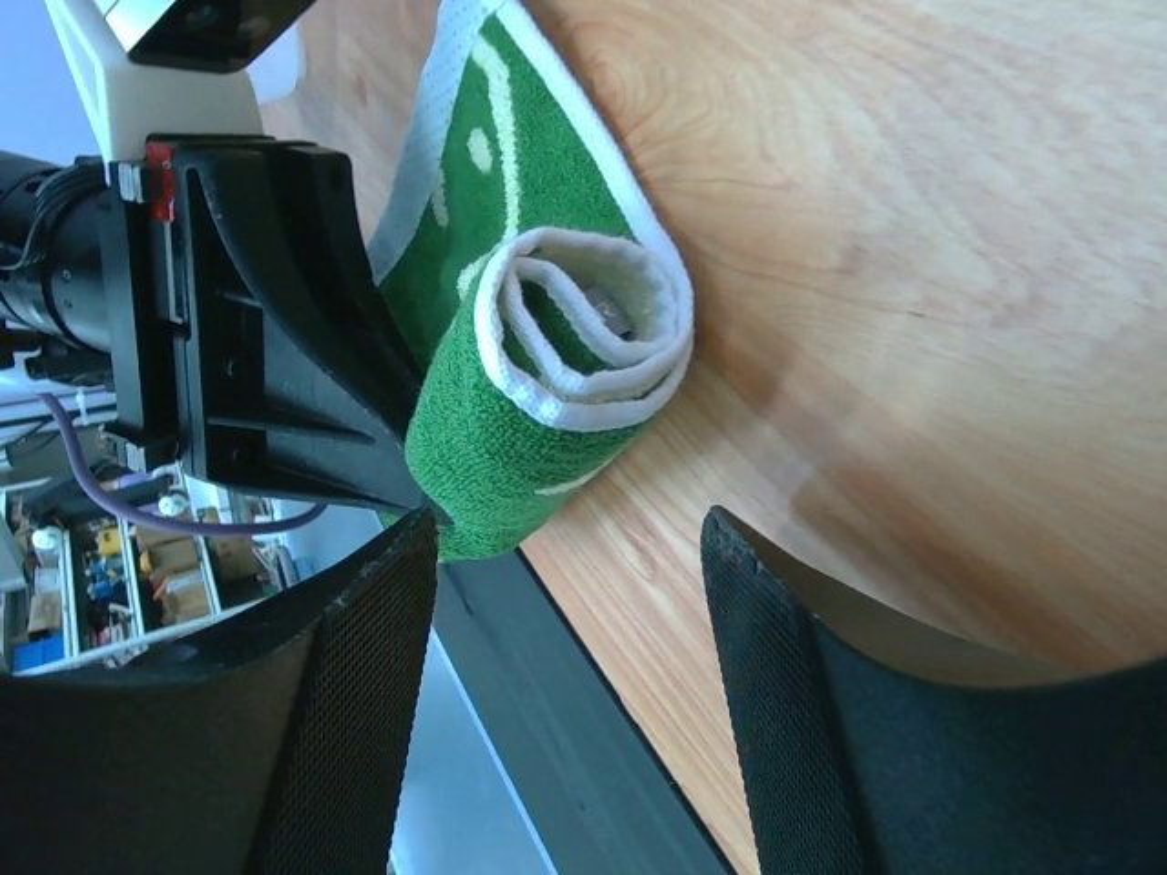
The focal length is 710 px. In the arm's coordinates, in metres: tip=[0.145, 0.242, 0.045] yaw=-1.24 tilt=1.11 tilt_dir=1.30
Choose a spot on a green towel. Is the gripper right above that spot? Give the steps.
Green towel: at (537, 287)
Going straight down, the gripper lands at: (705, 493)
Error right in the image ≈ -0.013 m
Error up in the image ≈ 0.049 m
Image right, in the arm's axes = (cos(yaw), sin(yaw)) = (cos(-1.24), sin(-1.24)) = (0.325, -0.946)
Image up, in the arm's axes = (-sin(yaw), cos(yaw)) = (0.946, 0.325)
Move = error right × image right + error up × image up = -0.013 × (0.325, -0.946) + 0.049 × (0.946, 0.325) = (0.042, 0.028) m
Goal = tip + move = (0.145, 0.242) + (0.042, 0.028) = (0.187, 0.270) m
Length of the move = √(0.042² + 0.028²) = 0.050 m
Lined up (within 0.02 m)? 0.050 ≥ 0.02, so no
